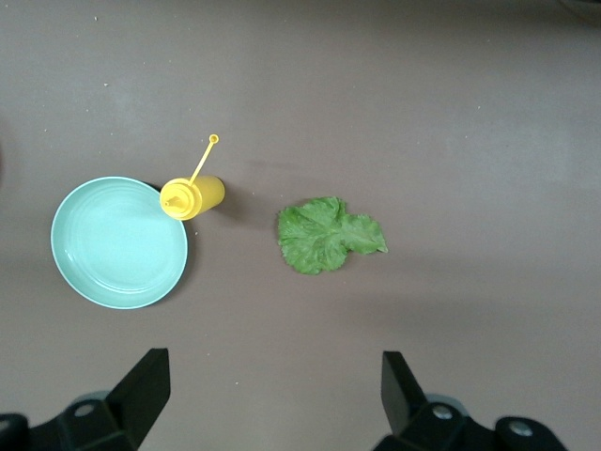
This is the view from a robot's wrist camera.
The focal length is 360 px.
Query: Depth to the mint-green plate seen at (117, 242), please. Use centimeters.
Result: 54.8 centimeters
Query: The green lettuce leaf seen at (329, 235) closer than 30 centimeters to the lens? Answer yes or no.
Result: No
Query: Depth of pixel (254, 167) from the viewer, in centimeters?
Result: 54.0 centimeters
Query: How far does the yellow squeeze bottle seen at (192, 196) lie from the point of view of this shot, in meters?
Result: 0.396 meters
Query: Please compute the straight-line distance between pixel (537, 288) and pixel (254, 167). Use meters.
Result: 0.486 meters
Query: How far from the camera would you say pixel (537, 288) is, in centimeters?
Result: 57.7 centimeters
